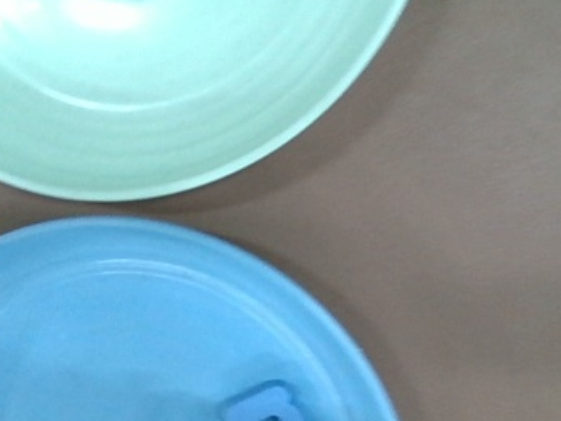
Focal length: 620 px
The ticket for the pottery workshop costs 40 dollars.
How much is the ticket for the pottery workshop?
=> 40 dollars
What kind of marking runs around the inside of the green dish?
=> Faint curved rings
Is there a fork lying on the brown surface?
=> No, there is no fork on the brown surface.
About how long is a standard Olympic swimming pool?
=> An Olympic swimming pool is 50 metres long.
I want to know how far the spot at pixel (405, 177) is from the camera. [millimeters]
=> 220 mm
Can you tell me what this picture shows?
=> It shows parts of two round dishes, one pale green and one blue with a small blue object on it, on a brown surface.
